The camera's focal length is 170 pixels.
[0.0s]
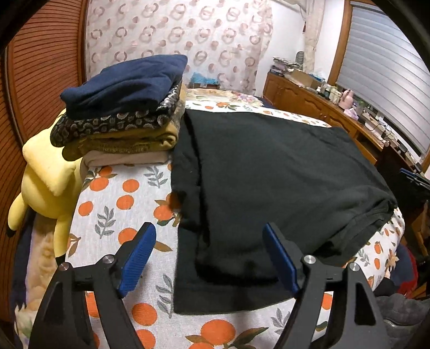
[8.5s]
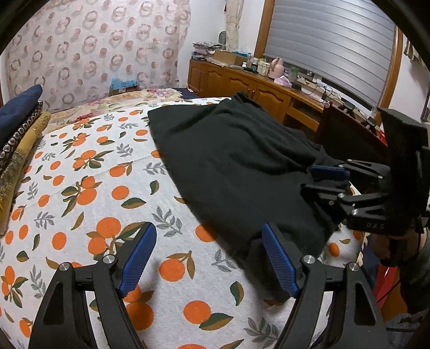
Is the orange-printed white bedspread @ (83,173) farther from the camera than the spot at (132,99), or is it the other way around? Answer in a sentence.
I'd go with the spot at (132,99).
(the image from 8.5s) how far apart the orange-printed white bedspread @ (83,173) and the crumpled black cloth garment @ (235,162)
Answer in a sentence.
It's about 20.4 cm.
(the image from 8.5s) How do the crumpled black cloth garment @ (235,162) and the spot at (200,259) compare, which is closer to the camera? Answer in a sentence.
The spot at (200,259) is closest.
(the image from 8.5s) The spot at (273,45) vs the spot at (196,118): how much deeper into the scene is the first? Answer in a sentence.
It's 114.5 cm deeper.
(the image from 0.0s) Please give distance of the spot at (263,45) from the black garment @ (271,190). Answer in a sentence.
It's about 232.6 cm.
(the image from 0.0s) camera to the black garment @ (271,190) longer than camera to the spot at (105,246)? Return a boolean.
true
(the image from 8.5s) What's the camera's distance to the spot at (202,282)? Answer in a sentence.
That's 12.2 cm.
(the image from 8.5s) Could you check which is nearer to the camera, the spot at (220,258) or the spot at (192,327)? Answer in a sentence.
The spot at (192,327) is closer to the camera.
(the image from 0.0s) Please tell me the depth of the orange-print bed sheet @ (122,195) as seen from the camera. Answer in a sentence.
It's 15.6 cm away.
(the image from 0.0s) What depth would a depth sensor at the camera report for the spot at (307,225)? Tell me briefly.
Roughly 14.8 cm from the viewpoint.
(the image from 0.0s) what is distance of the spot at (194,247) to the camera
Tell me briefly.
Depth: 12.9 cm.
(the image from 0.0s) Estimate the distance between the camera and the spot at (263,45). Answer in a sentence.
Its depth is about 167.3 cm.
